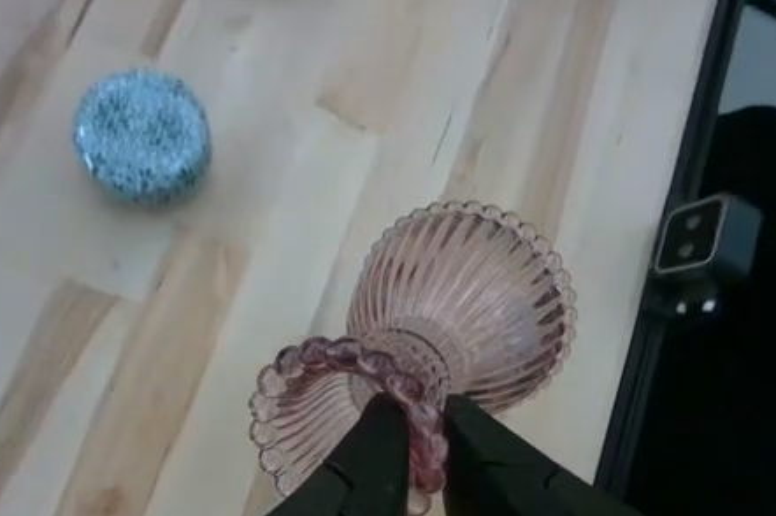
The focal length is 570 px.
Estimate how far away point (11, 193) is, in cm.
31.7
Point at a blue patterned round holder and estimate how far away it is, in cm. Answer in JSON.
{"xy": [143, 132], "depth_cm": 30.4}
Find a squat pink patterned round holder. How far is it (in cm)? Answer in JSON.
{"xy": [462, 315], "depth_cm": 13.7}
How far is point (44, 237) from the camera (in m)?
0.318
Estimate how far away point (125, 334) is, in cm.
32.3
